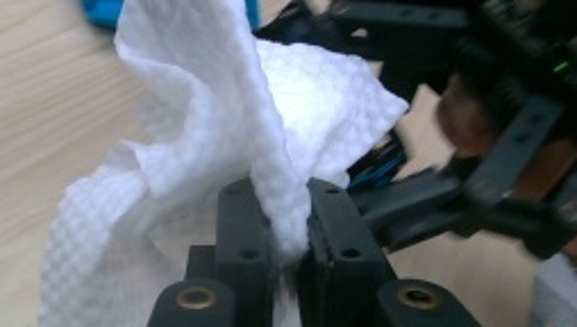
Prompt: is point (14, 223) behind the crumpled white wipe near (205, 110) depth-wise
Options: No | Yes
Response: Yes

